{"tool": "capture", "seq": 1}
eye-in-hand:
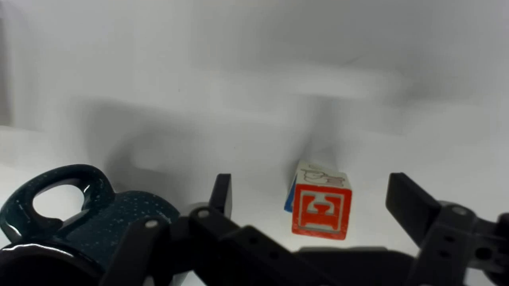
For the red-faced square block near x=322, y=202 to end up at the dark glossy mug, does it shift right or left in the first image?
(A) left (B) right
A

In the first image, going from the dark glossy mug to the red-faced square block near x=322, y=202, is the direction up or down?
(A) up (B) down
A

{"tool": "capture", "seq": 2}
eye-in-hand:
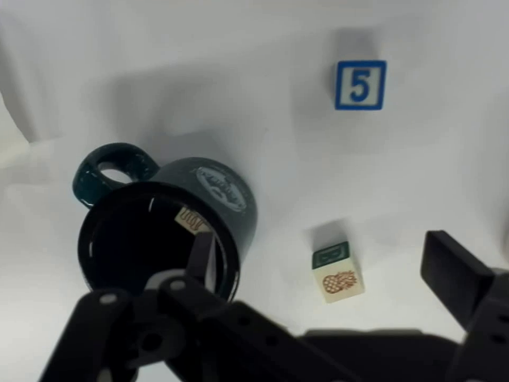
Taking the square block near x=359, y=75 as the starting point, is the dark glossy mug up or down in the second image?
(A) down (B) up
A

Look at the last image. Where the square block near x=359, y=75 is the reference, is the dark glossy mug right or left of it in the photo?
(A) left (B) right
A

